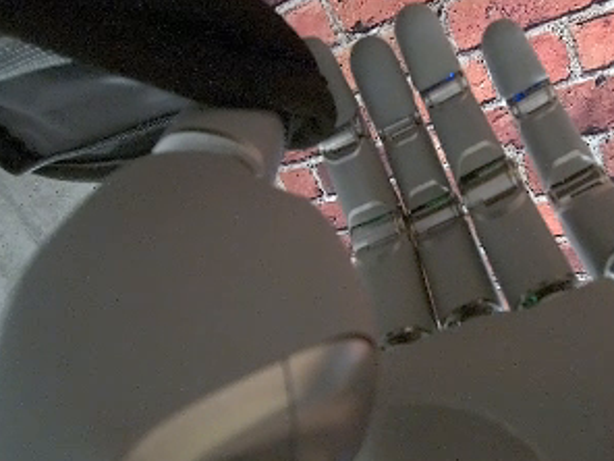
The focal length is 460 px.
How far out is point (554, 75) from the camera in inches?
19.44

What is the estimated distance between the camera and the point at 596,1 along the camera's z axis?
42.6cm

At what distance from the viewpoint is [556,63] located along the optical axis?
19.06 inches

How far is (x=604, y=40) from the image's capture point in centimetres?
44.3

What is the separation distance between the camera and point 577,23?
0.449 metres

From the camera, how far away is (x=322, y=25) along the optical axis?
24.72 inches

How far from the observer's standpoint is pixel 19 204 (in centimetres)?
92.1

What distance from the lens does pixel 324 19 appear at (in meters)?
0.621

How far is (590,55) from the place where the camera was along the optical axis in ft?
1.507

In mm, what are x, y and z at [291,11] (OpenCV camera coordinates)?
(-18, -279, 643)
